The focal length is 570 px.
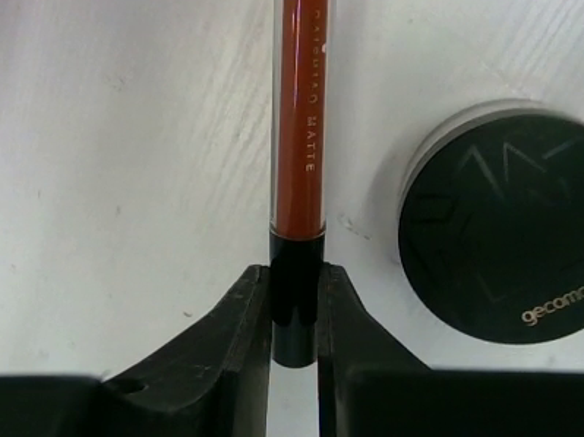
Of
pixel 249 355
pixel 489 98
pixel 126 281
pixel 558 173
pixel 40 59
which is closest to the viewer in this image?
pixel 249 355

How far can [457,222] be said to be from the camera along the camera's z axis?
0.468 feet

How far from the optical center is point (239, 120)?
0.562 feet

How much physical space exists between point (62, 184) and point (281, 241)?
0.094m

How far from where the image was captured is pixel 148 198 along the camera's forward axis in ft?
0.608

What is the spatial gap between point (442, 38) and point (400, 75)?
0.015 meters

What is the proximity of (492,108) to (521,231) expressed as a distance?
3.5 cm

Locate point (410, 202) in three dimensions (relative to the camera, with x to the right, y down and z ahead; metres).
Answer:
(0.030, -0.004, 0.143)

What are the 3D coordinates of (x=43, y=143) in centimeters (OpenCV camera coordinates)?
(-7.9, -2.4, 18.6)

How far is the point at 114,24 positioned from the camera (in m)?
0.169

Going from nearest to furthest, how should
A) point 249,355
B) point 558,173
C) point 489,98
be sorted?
point 249,355 → point 558,173 → point 489,98

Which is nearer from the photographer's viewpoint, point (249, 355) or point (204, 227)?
point (249, 355)

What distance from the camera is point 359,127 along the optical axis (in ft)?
0.543

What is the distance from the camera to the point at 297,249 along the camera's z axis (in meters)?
0.131

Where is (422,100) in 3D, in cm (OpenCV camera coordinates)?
(3.7, -3.3, 15.9)

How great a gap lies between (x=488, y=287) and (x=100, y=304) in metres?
0.131

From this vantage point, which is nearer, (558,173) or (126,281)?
(558,173)

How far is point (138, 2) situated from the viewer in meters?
0.165

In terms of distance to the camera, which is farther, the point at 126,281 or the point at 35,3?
the point at 126,281

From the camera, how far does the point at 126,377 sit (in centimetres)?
8.0

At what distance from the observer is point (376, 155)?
0.167 metres

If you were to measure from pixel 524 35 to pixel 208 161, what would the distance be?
9.7 cm
